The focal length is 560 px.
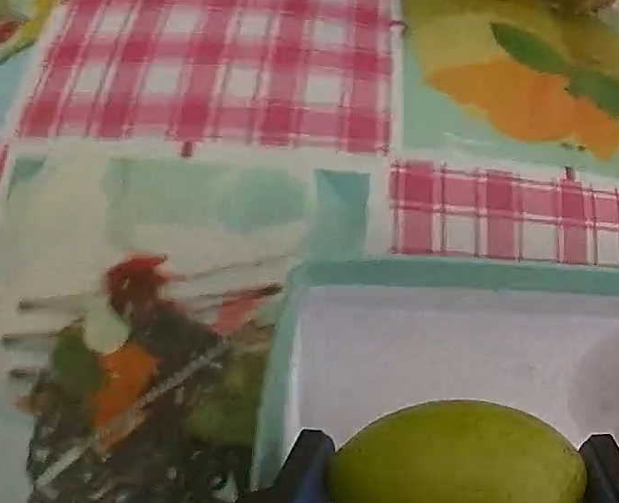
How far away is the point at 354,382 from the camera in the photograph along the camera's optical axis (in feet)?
0.47

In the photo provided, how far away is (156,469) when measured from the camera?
136 mm

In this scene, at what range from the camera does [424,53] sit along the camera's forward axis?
0.19 m

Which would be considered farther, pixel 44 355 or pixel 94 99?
pixel 94 99

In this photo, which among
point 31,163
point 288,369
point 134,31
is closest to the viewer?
point 288,369

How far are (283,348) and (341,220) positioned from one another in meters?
0.05

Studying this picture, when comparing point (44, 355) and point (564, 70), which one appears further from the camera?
point (564, 70)

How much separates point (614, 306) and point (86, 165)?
16.8 cm

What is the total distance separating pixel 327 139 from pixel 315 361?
0.07 m

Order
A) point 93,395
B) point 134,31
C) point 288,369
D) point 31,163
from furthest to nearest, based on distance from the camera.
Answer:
1. point 134,31
2. point 31,163
3. point 93,395
4. point 288,369

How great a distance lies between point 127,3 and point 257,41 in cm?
5.6

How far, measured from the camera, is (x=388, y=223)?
163mm

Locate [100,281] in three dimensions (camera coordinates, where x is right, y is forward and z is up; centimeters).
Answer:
(-6.1, 15.2, -0.8)

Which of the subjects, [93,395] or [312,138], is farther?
[312,138]

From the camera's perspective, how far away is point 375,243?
0.16 metres

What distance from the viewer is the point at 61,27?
0.18 meters

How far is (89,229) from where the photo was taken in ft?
0.51

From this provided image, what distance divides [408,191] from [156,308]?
0.266 ft

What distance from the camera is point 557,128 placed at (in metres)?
0.18

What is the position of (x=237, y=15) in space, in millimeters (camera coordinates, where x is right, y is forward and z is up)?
(-29, 188, 84)

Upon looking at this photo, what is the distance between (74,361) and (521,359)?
127 mm

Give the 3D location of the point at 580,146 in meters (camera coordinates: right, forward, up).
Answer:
(0.094, 0.178, 0.039)

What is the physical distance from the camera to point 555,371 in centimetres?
15.0
